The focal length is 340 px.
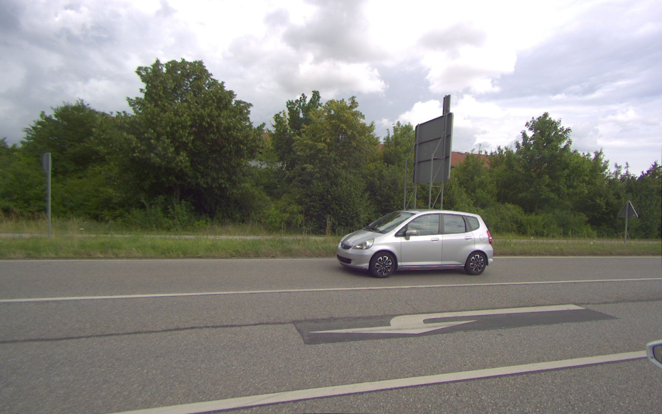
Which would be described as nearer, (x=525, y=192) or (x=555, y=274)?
(x=555, y=274)

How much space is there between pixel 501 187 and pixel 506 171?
4221 millimetres

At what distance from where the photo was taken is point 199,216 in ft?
60.8

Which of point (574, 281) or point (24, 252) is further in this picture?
point (24, 252)

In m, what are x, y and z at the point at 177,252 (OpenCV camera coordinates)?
(-4.12, 1.09, 8.96)

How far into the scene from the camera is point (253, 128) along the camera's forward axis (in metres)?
17.7

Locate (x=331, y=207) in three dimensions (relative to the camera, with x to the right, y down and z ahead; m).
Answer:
(-0.10, -0.07, 17.58)

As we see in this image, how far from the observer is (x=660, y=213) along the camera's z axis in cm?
2557

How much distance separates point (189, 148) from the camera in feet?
55.1

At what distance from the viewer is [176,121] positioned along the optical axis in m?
15.0

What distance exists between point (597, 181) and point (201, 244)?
27.5 meters

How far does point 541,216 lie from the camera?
2230 centimetres

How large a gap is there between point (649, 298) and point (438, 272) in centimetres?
368

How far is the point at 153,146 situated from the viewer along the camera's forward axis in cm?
1459

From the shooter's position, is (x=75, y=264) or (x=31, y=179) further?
(x=31, y=179)

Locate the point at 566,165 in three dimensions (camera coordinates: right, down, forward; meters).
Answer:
(16.11, -2.92, 23.45)

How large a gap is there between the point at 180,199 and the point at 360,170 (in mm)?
10716

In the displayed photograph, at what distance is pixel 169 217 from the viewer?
17.1m

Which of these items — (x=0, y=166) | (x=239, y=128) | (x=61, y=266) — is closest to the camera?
(x=61, y=266)

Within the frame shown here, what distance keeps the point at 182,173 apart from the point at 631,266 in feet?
58.2

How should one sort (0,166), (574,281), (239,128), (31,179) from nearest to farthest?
(574,281) → (239,128) → (31,179) → (0,166)

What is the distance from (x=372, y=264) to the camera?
8366mm

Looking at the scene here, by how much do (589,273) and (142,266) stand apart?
1043 cm
